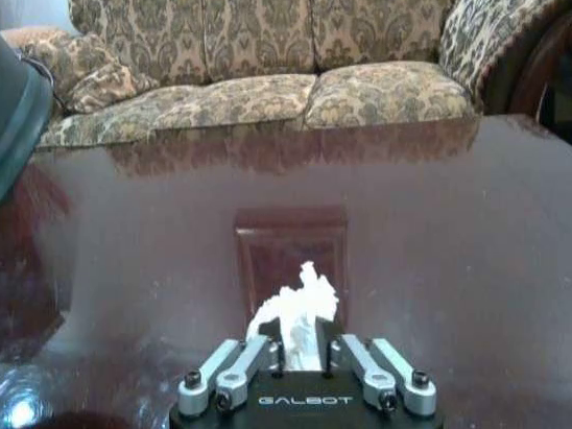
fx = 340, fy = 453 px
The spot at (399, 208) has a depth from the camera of 466 millimeters.
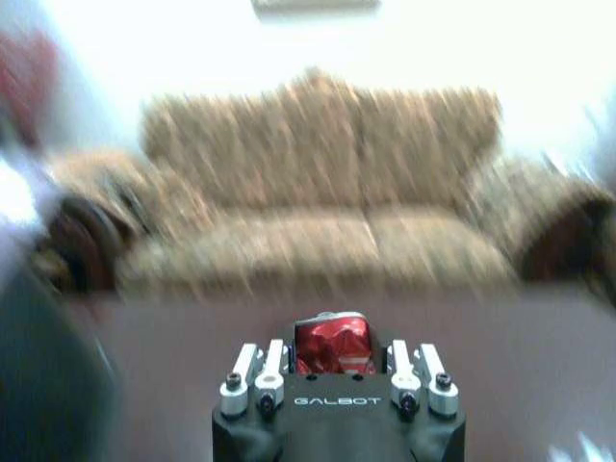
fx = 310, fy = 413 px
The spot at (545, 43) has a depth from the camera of 1917 millimeters.
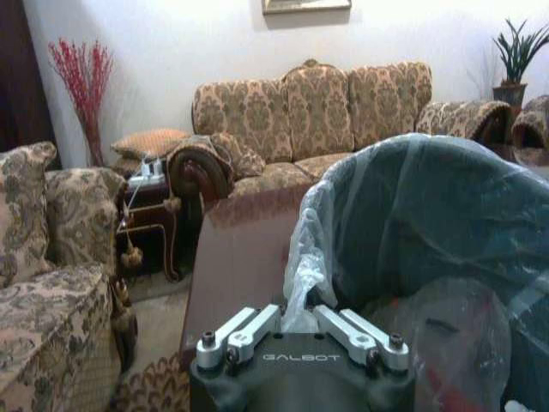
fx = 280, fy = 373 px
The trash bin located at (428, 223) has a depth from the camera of 274 millimeters.
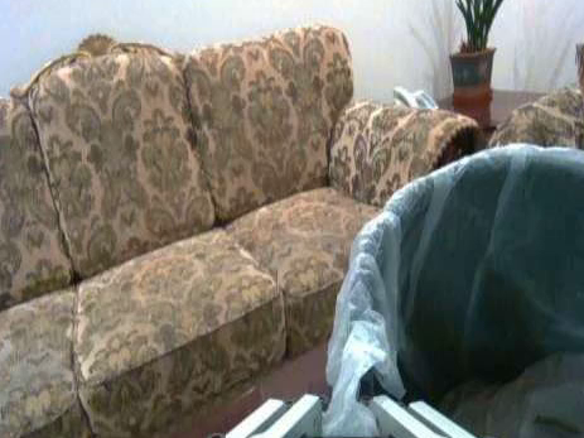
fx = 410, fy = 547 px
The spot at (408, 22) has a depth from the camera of 2473 millimeters.
